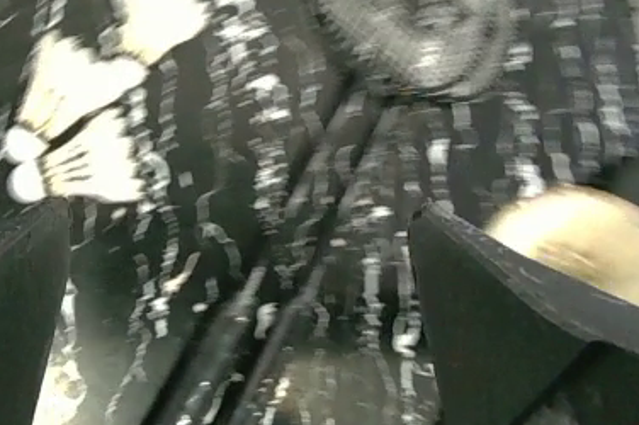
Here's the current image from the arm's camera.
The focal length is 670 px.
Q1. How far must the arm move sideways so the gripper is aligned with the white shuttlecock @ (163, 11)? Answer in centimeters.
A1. left 6.8 centimeters

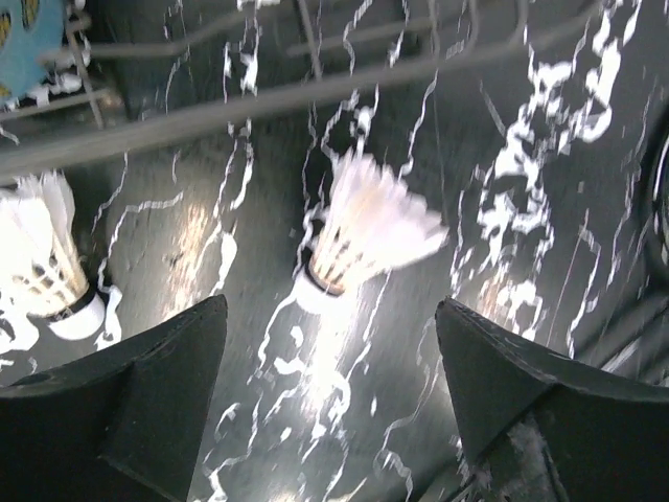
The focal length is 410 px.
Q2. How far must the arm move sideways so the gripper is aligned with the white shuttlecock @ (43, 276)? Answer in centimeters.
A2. left 14.0 centimeters

